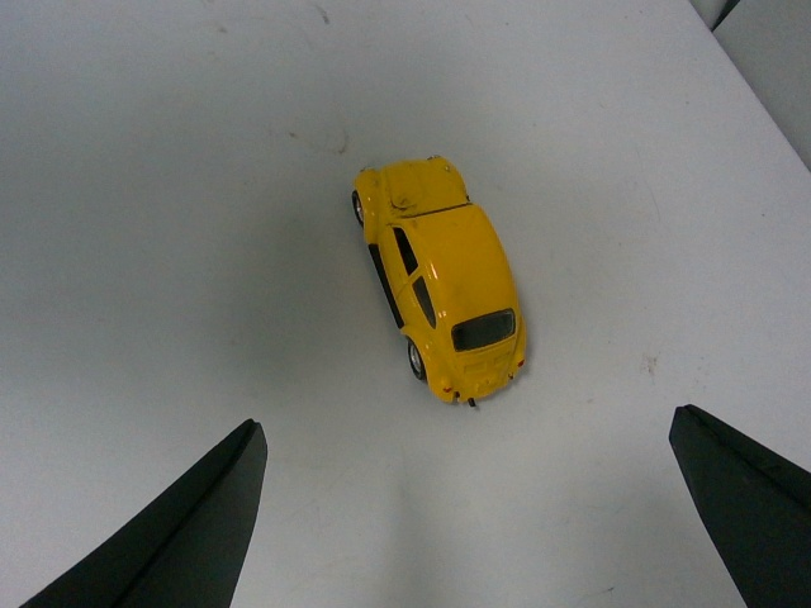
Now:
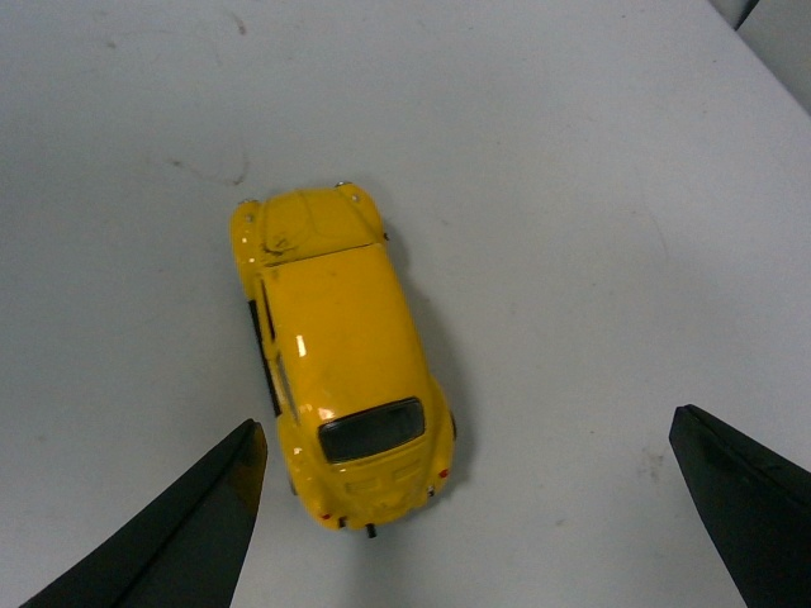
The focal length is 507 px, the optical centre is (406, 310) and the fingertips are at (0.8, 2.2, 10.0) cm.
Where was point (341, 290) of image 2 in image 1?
[461, 235]
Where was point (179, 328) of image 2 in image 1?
[317, 264]
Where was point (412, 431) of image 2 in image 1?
[507, 331]
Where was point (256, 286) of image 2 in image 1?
[383, 233]
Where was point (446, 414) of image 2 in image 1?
[524, 322]
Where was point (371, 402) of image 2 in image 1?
[485, 310]
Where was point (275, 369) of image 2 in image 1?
[409, 291]
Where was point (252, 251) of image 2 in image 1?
[380, 207]
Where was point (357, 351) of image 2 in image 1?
[473, 277]
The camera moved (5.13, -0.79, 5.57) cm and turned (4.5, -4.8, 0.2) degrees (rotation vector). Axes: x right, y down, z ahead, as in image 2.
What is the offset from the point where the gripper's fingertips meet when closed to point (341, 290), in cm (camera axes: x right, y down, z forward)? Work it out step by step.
Same point in image 1: (461, 235)
Lens distortion: small
Corrected for the turn = (461, 235) rotated by (-4.5, 4.8, -0.2) degrees = (504, 274)
Shift in x = 504 - 341 = 163 px
Pixels from centre = 504 - 406 = 98 px
Depth = (focal length · move right - pixels from centre · move ahead) / shift = (507 · 5.13 - 98 · 5.57) / 163 = (2600.91 - 545.86) / 163 = 2055.05 / 163 = 12.6 cm
Right of the camera = (x - centre x) · depth / focal length = (341 - 406) · 12.6 / 507 = -1.6 cm
Down from the camera = (y - centre y) · depth / focal length = (290 - 310) · 12.6 / 507 = -0.5 cm
From the fingertips = (right, down, depth) - fingertips = (-1.6, -0.5, 12.6) - (0.8, 2.2, 10.0) = (-2.4, -2.7, 2.6) cm
If I closed now, would that point be between the fingertips? no
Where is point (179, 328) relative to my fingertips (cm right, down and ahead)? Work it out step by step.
Same point in image 1: (317, 264)
Lens distortion: small
Corrected for the turn = (317, 264) rotated by (-4.5, 4.8, -0.2) degrees = (360, 304)
Shift in x = 360 - 179 = 181 px
Pixels from centre = 360 - 406 = -46 px
Depth = (focal length · move right - pixels from centre · move ahead) / shift = (507 · 5.13 - (-46) · 5.57) / 181 = (2600.91 - (-256.22)) / 181 = 2857.13 / 181 = 15.8 cm
Right of the camera = (x - centre x) · depth / focal length = (179 - 406) · 15.8 / 507 = -7.1 cm
Down from the camera = (y - centre y) · depth / focal length = (328 - 310) · 15.8 / 507 = 0.6 cm
From the fingertips = (right, down, depth) - fingertips = (-7.1, 0.6, 15.8) - (0.8, 2.2, 10.0) = (-7.9, -1.6, 5.8) cm
If I closed now, would that point be between the fingertips? no
